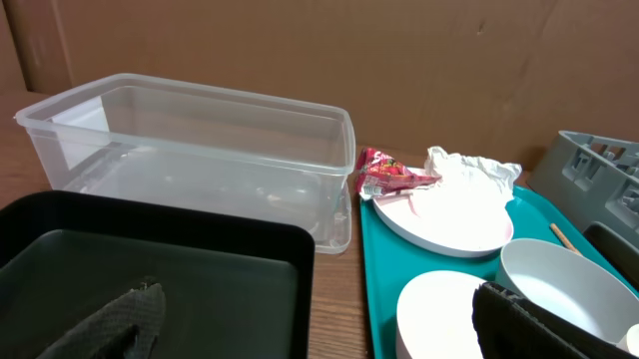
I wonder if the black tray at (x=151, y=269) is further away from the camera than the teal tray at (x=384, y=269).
no
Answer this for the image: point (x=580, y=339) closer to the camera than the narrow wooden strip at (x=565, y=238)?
yes
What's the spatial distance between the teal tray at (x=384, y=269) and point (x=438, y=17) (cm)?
about 41.0 cm
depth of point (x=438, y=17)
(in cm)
about 51.1 cm
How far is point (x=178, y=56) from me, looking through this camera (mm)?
about 564 mm
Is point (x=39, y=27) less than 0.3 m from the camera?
no
